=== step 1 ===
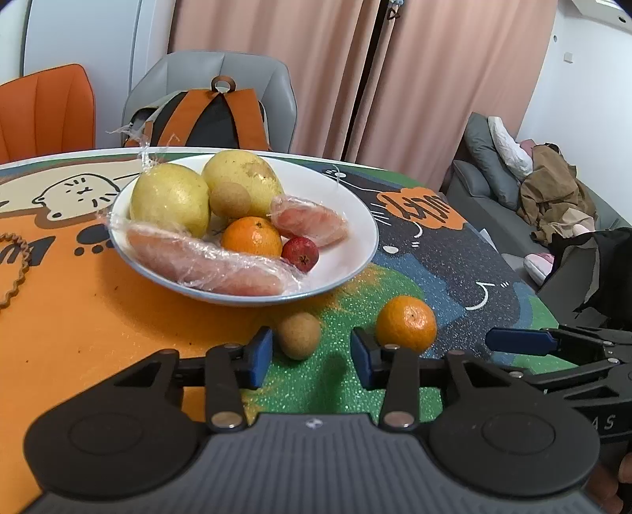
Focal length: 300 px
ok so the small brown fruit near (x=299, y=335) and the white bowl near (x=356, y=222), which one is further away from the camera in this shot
the white bowl
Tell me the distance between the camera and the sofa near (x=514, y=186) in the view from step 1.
about 159 centimetres
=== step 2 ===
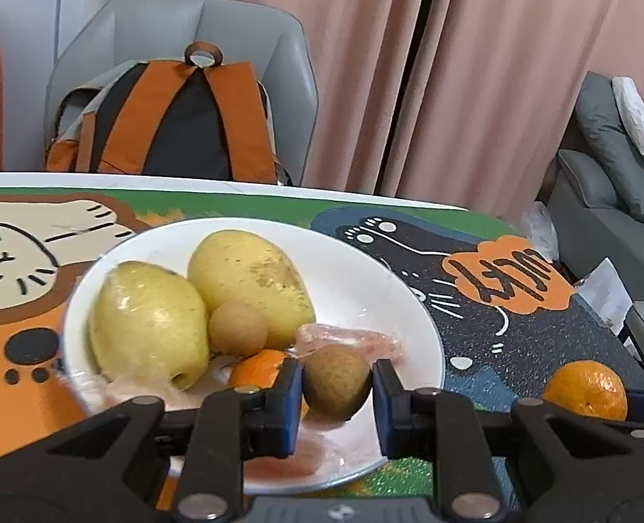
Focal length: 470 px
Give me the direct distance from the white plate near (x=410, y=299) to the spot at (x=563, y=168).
about 192 centimetres
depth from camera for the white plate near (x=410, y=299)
about 29 centimetres
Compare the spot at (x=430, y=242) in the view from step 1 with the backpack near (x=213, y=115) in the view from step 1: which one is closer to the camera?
the spot at (x=430, y=242) in the view from step 1
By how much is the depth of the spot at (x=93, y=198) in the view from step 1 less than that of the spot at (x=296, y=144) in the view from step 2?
49 centimetres
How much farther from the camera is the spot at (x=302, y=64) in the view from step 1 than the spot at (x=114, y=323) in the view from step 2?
100 centimetres
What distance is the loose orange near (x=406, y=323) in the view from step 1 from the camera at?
about 16 centimetres
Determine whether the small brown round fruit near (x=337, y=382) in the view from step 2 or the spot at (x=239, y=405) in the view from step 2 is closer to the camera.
the spot at (x=239, y=405) in the view from step 2
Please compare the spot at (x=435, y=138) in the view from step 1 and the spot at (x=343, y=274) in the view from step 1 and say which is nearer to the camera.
the spot at (x=343, y=274) in the view from step 1
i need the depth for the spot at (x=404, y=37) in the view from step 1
about 115 centimetres
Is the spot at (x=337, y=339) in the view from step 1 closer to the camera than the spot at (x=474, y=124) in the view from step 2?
yes
